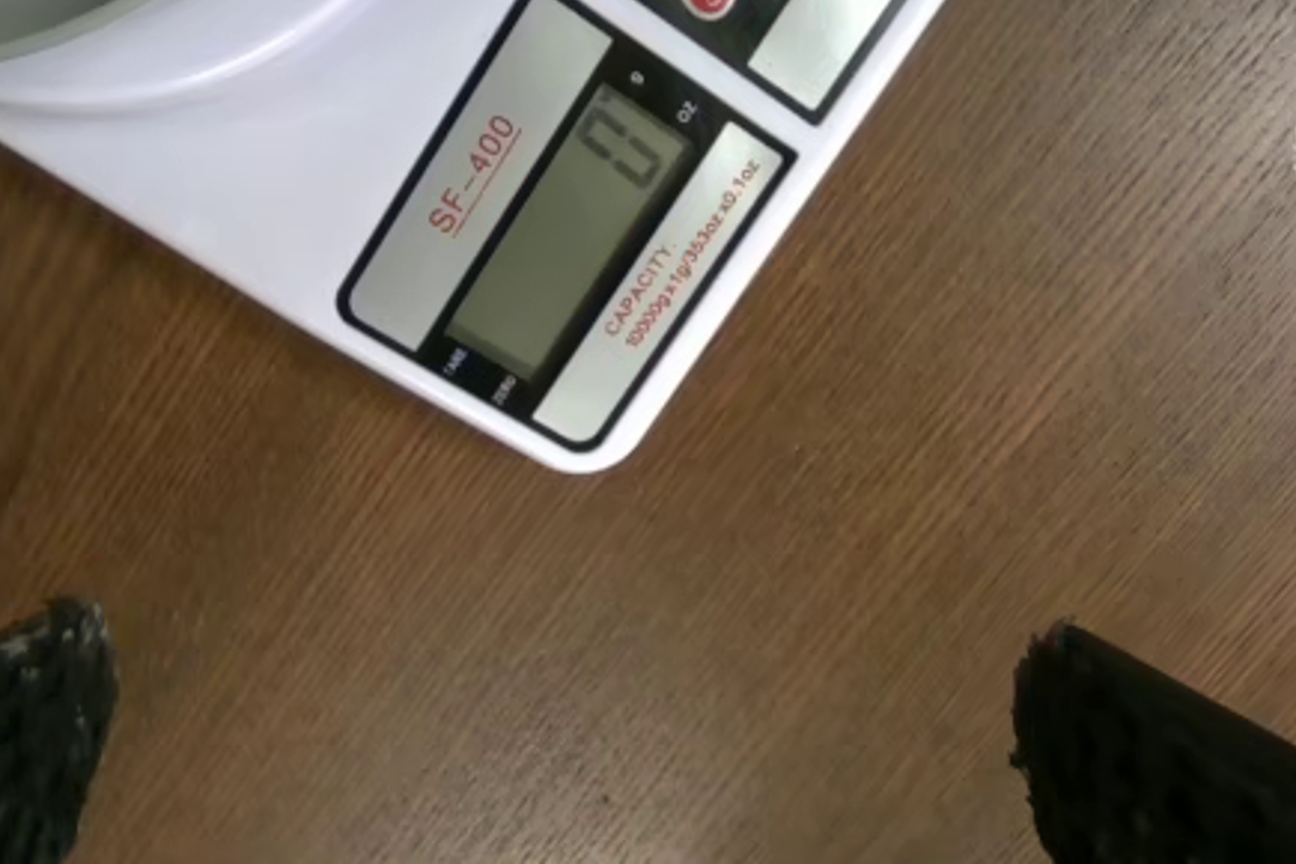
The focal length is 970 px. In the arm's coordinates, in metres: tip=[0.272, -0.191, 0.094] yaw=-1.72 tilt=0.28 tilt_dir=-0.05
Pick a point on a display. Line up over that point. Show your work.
Display: at (603, 183)
Going straight down, the gripper lands at: (592, 427)
Gap right in the image ≈ 0.001 m
Gap up in the image ≈ 0.045 m
Image right, in the arm's axes = (cos(yaw), sin(yaw)) = (cos(-1.72), sin(-1.72)) = (-0.149, -0.989)
Image up, in the arm's axes = (-sin(yaw), cos(yaw)) = (0.989, -0.149)
Move = gap right × image right + gap up × image up = 0.001 × (-0.149, -0.989) + 0.045 × (0.989, -0.149) = (0.044, -0.008) m
Target = tip + move = (0.272, -0.191) + (0.044, -0.008) = (0.316, -0.199) m
Length of the move = √(0.044² + (-0.008)²) = 0.045 m
Lined up to begin with (within 0.02 m)? 0.045 ≥ 0.02, so no
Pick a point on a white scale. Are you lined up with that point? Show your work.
White scale: at (478, 117)
Going straight down, the gripper lands at: (592, 427)
Gap right in the image ≈ -0.019 m
Gap up in the image ≈ 0.056 m
Image right, in the arm's axes = (cos(yaw), sin(yaw)) = (cos(-1.72), sin(-1.72)) = (-0.149, -0.989)
Image up, in the arm's axes = (-sin(yaw), cos(yaw)) = (0.989, -0.149)
Move = gap right × image right + gap up × image up = -0.019 × (-0.149, -0.989) + 0.056 × (0.989, -0.149) = (0.058, 0.010) m
Target = tip + move = (0.272, -0.191) + (0.058, 0.010) = (0.330, -0.181) m
Length of the move = √(0.058² + 0.010²) = 0.059 m
Lined up (within 0.02 m)? 0.059 ≥ 0.02, so no
